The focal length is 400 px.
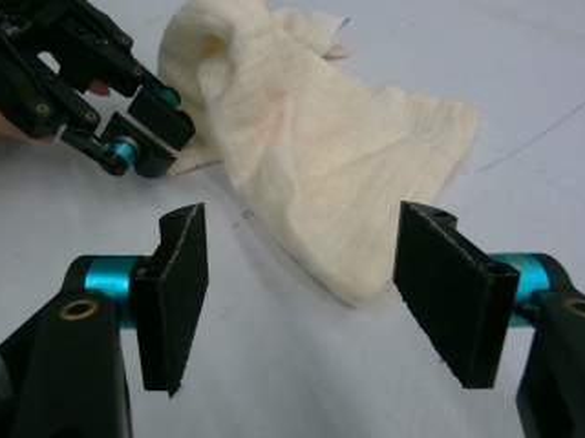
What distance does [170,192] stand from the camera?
22.9cm

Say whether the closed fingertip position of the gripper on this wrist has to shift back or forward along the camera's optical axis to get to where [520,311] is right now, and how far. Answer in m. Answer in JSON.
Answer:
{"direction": "back", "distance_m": 0.035}

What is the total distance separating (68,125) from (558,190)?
0.823 feet

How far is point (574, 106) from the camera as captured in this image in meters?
0.254

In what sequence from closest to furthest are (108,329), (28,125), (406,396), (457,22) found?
(108,329), (406,396), (28,125), (457,22)

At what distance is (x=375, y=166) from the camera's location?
231 millimetres

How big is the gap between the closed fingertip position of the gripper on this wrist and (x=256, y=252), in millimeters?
88

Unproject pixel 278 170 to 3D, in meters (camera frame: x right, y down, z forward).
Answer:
(-0.007, -0.025, 0.205)

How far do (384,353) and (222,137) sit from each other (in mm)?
130

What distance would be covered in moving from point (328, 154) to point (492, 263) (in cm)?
17.3

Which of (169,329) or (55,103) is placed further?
(55,103)

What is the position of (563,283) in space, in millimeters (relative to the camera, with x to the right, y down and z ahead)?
(50, 12, 77)

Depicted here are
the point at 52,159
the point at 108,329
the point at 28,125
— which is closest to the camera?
the point at 108,329

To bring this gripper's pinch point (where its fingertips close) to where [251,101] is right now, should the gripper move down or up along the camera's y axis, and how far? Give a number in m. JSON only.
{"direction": "up", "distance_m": 0.067}

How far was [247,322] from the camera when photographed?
6.89 inches

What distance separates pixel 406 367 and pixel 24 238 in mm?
210

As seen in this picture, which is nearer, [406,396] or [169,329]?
[169,329]

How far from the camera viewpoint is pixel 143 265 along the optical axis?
0.249 ft

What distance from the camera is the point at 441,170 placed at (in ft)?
0.742

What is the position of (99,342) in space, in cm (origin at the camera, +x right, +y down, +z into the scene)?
(-2.9, 1.8, 5.6)

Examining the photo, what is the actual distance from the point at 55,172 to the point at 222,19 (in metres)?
0.149

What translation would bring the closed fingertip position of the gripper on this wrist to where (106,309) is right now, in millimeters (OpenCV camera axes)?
(-31, 9, -49)

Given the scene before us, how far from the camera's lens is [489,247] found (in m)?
0.193

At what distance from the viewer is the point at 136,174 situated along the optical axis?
24.1cm

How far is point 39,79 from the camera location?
182 millimetres

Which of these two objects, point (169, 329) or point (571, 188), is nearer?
point (169, 329)

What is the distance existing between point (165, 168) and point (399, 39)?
0.713ft
